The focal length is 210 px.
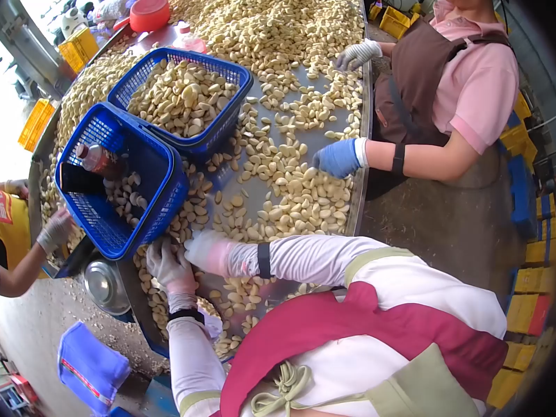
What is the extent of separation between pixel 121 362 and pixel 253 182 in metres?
1.484

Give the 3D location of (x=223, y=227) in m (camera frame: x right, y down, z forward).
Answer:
(-0.126, 0.046, 0.487)

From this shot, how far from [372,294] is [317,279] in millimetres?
121

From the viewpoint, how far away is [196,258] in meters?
0.391

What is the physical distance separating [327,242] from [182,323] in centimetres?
32.1

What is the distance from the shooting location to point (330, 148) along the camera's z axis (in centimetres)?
46.7

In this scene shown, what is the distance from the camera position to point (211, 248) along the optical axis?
1.274 feet

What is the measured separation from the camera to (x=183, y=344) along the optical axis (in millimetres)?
311

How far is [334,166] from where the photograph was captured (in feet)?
1.503

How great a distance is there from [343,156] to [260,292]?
364 millimetres

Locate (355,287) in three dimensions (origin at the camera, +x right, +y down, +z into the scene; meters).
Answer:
(0.110, 0.110, 0.271)

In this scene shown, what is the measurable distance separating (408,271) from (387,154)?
260mm

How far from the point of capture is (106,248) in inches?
11.25

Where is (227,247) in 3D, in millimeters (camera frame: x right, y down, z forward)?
(-94, 74, 388)

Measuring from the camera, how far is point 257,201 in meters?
0.514

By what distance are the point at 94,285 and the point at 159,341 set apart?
23.2 cm

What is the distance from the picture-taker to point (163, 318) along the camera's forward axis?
1.453ft

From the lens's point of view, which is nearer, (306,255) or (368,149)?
(306,255)

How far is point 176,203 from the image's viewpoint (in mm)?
397
